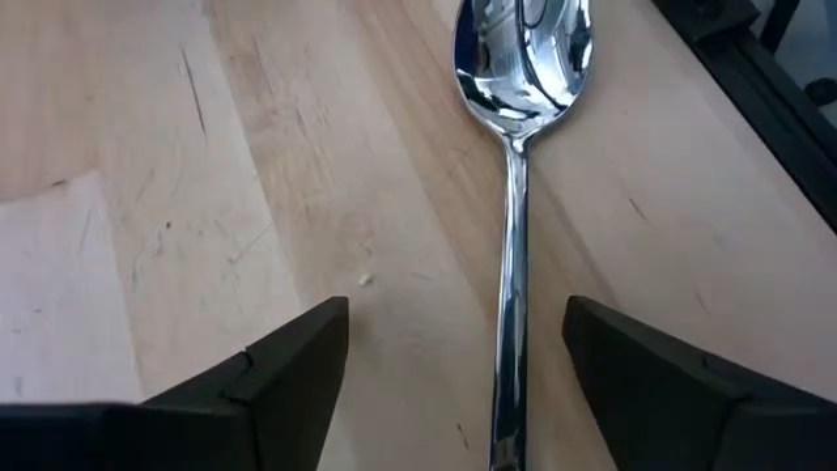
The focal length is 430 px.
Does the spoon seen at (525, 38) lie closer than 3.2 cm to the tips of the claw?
no
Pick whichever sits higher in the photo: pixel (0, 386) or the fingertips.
the fingertips
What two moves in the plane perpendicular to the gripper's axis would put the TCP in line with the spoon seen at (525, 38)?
1.8 cm to the right and 6.8 cm up
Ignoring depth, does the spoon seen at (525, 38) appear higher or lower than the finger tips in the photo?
higher
